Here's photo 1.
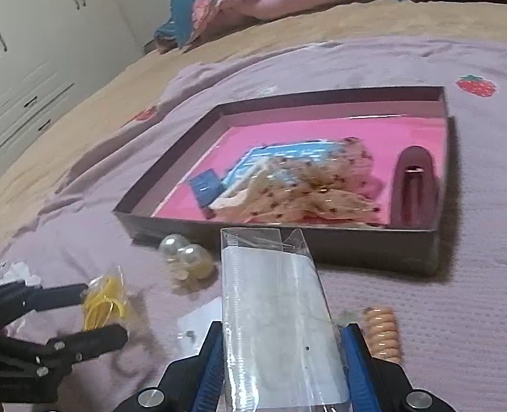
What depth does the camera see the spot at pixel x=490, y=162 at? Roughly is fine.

Roughly 252 millimeters.

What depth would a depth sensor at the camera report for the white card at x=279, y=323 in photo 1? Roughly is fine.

Roughly 117 millimeters.

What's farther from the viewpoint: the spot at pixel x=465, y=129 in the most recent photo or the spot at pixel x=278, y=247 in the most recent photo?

The spot at pixel x=465, y=129 in the most recent photo.

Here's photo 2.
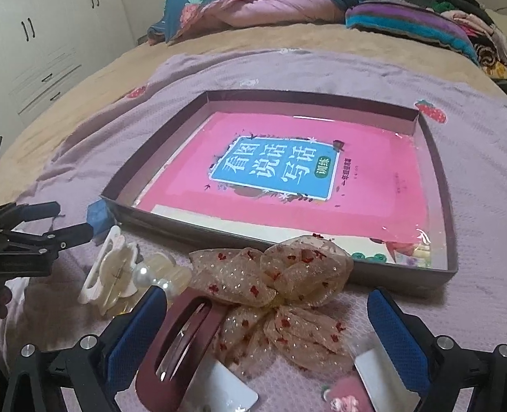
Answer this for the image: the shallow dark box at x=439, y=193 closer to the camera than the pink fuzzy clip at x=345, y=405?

Nope.

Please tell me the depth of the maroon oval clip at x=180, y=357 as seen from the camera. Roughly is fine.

Roughly 118 millimeters.

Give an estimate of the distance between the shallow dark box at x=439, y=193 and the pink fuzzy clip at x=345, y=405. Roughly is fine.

Roughly 180 millimeters.

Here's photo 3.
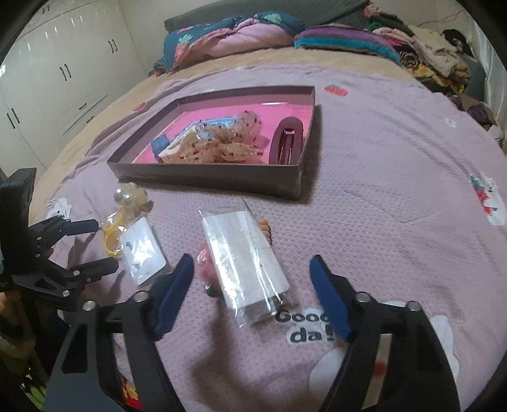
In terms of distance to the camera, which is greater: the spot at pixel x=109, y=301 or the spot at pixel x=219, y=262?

The spot at pixel x=109, y=301.

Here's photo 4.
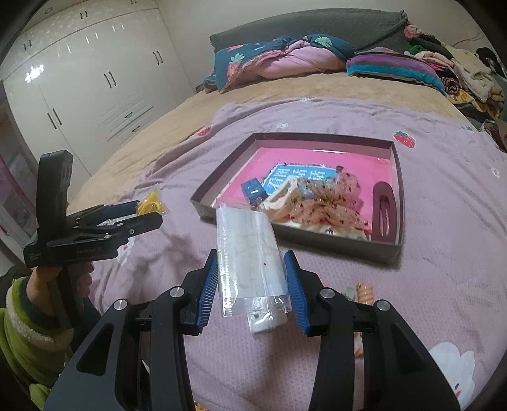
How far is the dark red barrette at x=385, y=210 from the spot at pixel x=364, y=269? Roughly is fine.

Roughly 80 millimeters.

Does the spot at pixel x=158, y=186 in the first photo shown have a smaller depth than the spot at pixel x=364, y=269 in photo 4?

Nope.

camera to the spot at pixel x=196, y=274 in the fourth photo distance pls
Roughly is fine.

Roughly 90 millimeters.

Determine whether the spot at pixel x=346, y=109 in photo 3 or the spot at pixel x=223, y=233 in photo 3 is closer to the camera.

The spot at pixel x=223, y=233 in photo 3.

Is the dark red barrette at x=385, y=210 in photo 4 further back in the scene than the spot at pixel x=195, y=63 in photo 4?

Nope.

